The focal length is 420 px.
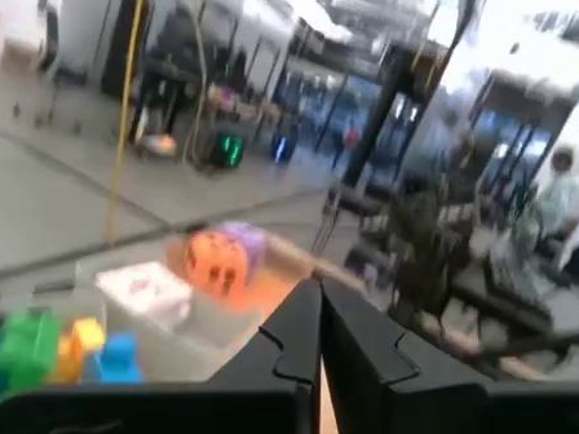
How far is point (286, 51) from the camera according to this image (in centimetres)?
486.6

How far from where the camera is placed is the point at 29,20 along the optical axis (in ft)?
14.716

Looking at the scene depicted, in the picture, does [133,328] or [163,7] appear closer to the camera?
[133,328]

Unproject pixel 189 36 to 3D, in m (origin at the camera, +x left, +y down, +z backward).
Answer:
(1.116, -2.003, -4.611)

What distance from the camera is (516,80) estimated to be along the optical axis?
3.936m

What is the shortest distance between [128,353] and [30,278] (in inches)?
74.71

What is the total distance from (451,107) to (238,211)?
298.6cm

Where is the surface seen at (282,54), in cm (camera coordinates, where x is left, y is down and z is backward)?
(8.7, -189.1, -488.0)

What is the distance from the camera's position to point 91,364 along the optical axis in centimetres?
34.2

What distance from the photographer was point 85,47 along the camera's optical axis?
4.682 m

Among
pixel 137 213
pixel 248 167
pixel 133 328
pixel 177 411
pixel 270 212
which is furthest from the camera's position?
pixel 248 167

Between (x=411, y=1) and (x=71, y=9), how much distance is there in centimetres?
370.3

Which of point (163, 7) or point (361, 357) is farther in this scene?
point (163, 7)

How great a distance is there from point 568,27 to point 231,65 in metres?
3.340

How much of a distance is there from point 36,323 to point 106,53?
5187 mm

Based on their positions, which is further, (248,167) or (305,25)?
(248,167)

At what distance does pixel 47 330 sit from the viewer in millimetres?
353

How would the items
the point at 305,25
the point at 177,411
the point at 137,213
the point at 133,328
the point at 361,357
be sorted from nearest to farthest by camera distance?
1. the point at 177,411
2. the point at 361,357
3. the point at 133,328
4. the point at 137,213
5. the point at 305,25

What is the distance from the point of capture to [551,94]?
3.899 metres

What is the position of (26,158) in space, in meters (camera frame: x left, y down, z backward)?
(2.052, -0.459, -3.184)

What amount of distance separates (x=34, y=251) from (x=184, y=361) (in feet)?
6.836

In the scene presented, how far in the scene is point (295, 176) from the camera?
514.9 cm

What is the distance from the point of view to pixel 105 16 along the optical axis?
15.282 ft
